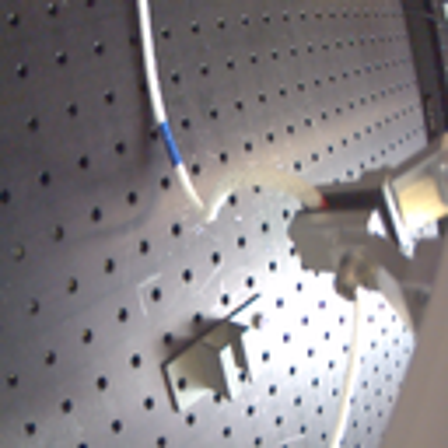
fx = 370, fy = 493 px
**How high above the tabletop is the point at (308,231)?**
~131 millimeters

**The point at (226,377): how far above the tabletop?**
~29 millimeters

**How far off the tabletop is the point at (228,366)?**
~29 millimeters

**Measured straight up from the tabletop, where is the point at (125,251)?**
~0 millimeters

